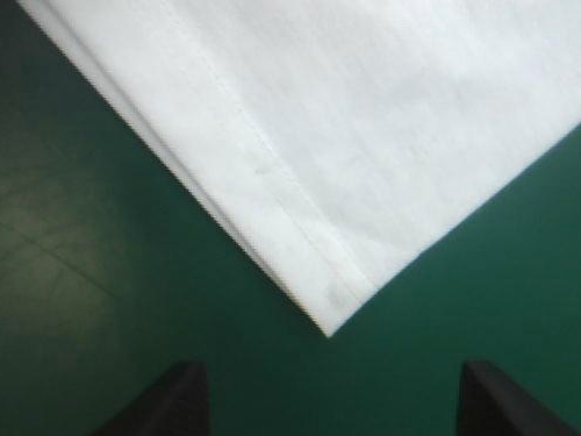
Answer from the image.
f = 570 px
How far should I advance the hand so its fingertips are level with the cloth at column 338, row 130? No need to be exact.
48 mm.
